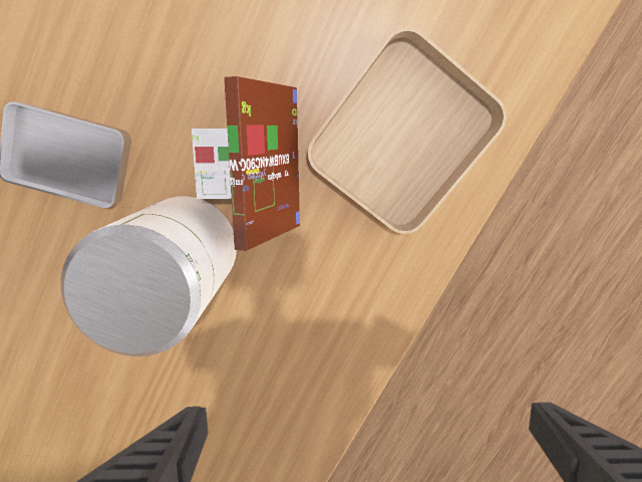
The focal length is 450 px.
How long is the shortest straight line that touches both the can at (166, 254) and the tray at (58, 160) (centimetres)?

2 centimetres

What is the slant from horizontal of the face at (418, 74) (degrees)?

0 degrees

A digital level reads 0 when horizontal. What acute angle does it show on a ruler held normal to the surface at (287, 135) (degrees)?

22 degrees

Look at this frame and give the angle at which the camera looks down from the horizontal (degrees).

76 degrees

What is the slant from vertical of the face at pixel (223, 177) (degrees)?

90 degrees

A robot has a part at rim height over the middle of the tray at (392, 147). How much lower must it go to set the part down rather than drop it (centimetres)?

2 centimetres

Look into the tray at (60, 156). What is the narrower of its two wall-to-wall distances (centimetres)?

5 centimetres

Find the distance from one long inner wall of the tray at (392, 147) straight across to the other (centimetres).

9 centimetres

